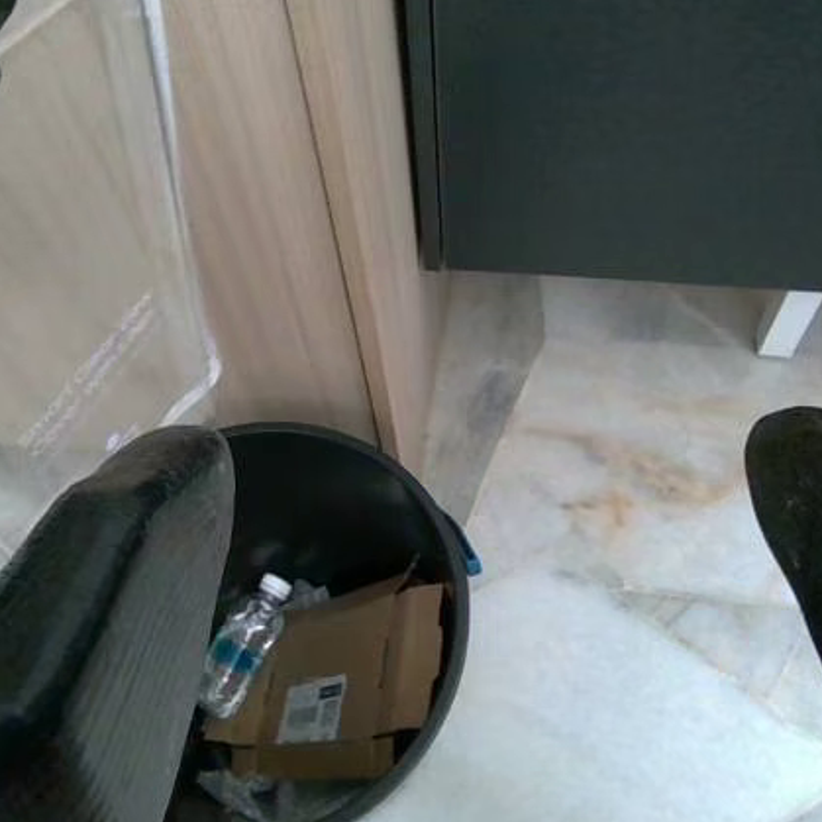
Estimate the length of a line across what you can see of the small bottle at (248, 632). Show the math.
True size: about 13.3 cm
Edges: (205, 710), (280, 577)
Apparent size = sqrt((280 - 205)^2 + (710 - 577)^2) = 153 px
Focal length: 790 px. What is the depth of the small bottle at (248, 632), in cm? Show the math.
Distance = focal length * true size / apparent size = 790 * 13.3 / 153 = 68.7 cm
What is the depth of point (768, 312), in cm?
88.2
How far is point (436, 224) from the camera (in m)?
0.67
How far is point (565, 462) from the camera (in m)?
0.86
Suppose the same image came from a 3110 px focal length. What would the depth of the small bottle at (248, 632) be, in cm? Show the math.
Distance = focal length * true size / apparent size = 3110 * 13.3 / 153 = 270.3 cm
